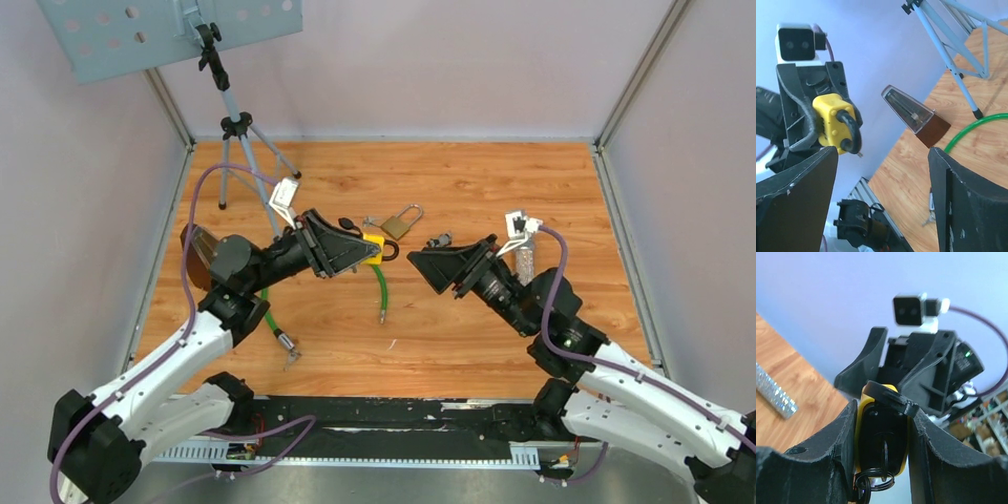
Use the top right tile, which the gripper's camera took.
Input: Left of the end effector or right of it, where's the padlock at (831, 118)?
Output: left
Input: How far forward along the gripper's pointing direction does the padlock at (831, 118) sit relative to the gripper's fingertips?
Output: 3.8cm
